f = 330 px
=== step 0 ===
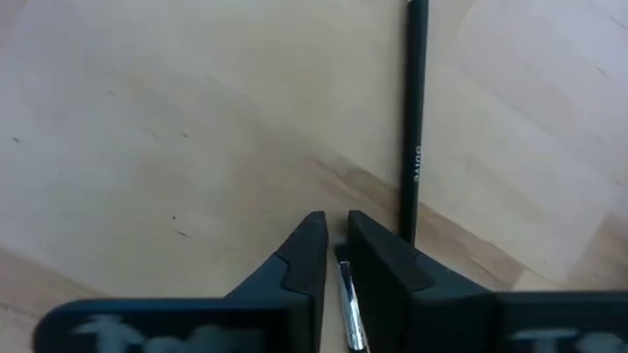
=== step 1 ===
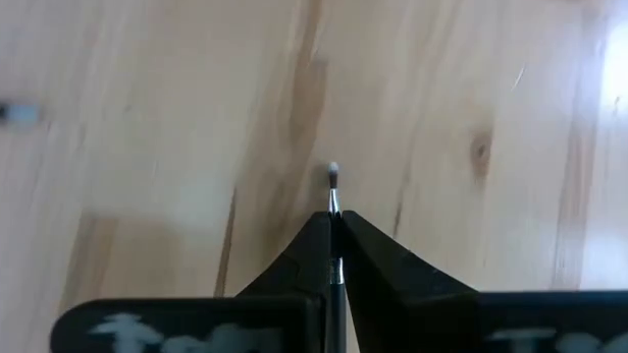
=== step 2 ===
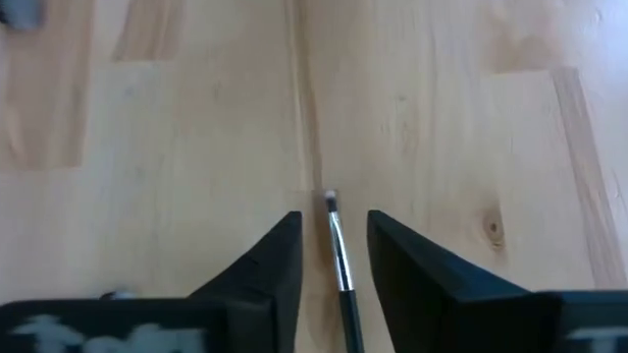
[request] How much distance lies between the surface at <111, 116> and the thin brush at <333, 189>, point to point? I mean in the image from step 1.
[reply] Approximately 0.071 meters
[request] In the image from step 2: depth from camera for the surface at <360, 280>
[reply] Approximately 0.130 meters
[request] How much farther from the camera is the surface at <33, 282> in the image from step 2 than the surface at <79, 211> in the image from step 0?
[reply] 0.038 meters
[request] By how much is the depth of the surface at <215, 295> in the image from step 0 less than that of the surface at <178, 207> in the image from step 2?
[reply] 0.033 meters
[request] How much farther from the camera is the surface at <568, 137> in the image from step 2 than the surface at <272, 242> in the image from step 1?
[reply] 0.035 meters
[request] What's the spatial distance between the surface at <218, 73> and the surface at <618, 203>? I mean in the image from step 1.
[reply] Approximately 0.149 meters
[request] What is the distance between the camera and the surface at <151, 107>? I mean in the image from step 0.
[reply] Approximately 0.093 meters
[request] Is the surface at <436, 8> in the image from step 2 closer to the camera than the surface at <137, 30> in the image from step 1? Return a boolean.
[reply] False
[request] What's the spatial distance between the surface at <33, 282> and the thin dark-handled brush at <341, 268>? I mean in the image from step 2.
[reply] Approximately 0.124 meters
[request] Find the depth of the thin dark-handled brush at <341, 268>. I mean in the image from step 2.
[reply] Approximately 0.131 meters
